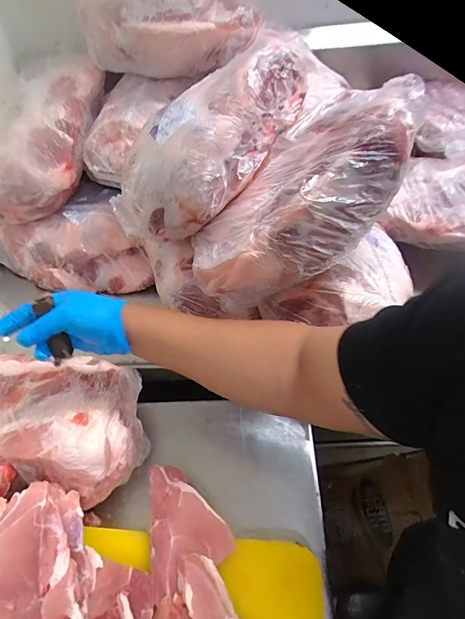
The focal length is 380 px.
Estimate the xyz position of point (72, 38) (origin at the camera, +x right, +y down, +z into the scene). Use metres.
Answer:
(-0.334, -0.567, 0.795)

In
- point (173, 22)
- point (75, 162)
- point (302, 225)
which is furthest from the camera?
point (75, 162)

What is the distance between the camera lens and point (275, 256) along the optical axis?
1.453 ft

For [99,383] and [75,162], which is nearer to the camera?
[99,383]

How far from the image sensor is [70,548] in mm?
423

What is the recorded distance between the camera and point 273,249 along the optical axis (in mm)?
438

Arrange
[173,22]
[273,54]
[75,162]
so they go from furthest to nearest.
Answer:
[75,162] > [173,22] > [273,54]

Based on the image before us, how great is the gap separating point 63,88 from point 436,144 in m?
0.68

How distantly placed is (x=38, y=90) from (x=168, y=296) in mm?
439

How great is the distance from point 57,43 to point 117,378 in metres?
0.75

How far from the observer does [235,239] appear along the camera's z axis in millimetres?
462

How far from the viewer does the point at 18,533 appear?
1.317ft

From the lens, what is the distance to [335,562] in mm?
1071

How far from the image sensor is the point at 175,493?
0.50 meters

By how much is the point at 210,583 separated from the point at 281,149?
544mm

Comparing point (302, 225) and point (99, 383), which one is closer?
point (302, 225)

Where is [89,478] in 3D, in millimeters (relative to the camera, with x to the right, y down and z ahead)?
(-178, 211, 475)

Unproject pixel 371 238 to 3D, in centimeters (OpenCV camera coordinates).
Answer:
(21.2, -10.7, 57.9)

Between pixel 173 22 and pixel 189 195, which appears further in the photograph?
pixel 173 22

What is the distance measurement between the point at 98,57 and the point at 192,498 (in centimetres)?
77.5

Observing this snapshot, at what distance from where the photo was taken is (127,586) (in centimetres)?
44.8

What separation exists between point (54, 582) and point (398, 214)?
2.260 ft

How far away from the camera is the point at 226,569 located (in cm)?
45.8
